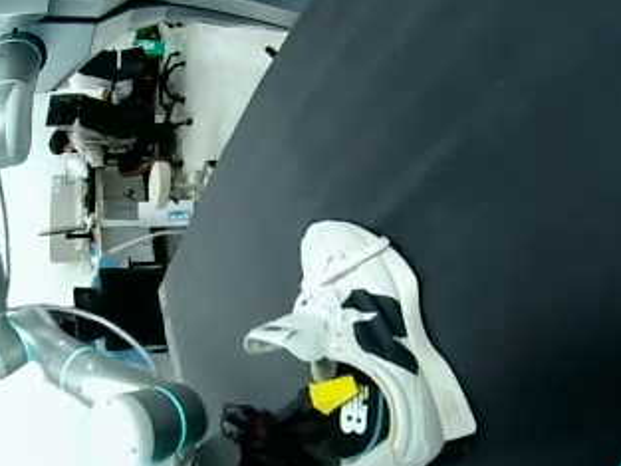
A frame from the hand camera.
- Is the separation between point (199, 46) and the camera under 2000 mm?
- no
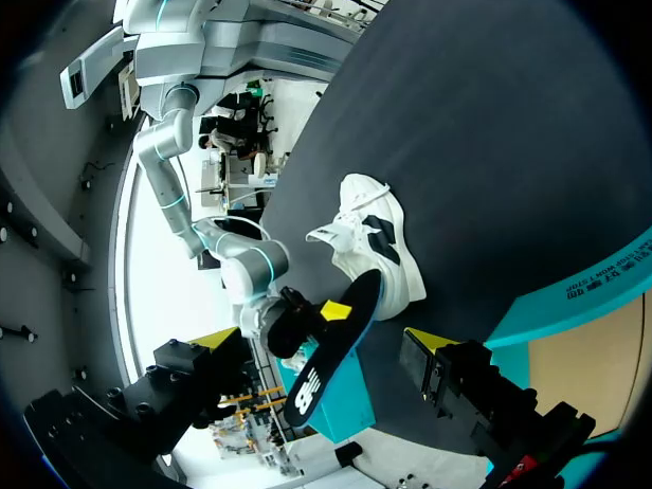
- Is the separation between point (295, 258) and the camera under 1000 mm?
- yes
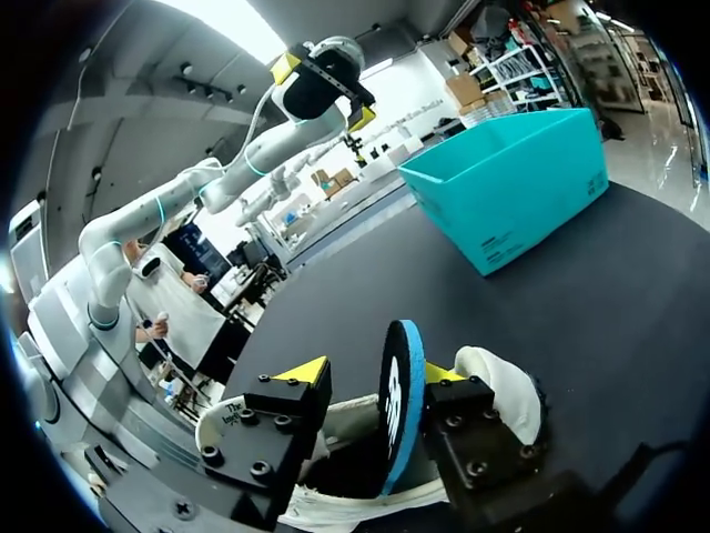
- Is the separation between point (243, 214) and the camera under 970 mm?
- no
